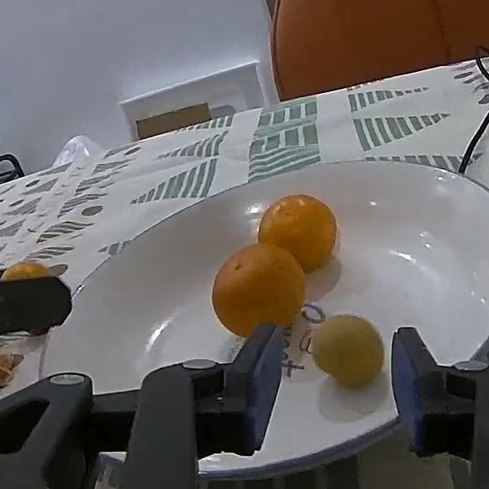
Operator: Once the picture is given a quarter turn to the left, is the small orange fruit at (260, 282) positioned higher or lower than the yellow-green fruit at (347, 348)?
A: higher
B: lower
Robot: B
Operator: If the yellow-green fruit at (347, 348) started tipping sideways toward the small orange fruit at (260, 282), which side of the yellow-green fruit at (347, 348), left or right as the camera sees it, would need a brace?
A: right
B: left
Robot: B
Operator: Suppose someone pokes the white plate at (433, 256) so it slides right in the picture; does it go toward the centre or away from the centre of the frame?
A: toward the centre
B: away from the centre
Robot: B
